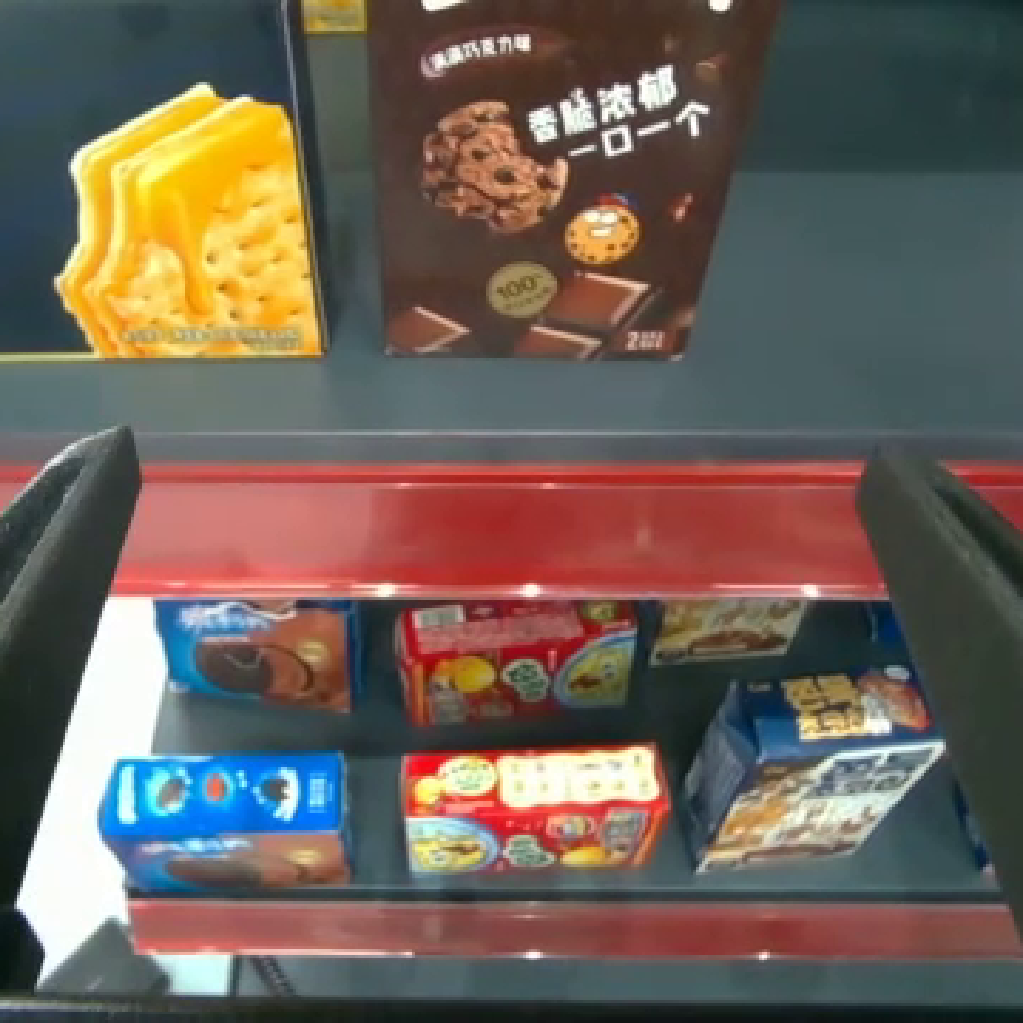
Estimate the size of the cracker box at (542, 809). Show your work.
True size: about 15.2 cm
Opposite edges: (408, 815), (669, 804)
Apparent size = sqrt((669 - 408)^2 + (815 - 804)^2) = 261 px
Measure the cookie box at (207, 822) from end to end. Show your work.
True size: about 14.0 cm
Opposite edges: (100, 825), (345, 820)
Apparent size = sqrt((345 - 100)^2 + (825 - 820)^2) = 245 px
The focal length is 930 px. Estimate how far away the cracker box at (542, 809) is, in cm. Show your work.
Depth = focal length * true size / apparent size = 930 * 15.2 / 261 = 54.2 cm
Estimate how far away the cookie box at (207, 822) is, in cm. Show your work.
Depth = focal length * true size / apparent size = 930 * 14.0 / 245 = 53.1 cm
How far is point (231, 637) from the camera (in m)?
0.627
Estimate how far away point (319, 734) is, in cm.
65.0
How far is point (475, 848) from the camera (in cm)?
56.3
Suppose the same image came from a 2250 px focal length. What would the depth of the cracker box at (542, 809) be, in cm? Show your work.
Depth = focal length * true size / apparent size = 2250 * 15.2 / 261 = 131.0 cm
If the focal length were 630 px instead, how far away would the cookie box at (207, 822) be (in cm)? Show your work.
Depth = focal length * true size / apparent size = 630 * 14.0 / 245 = 36.0 cm
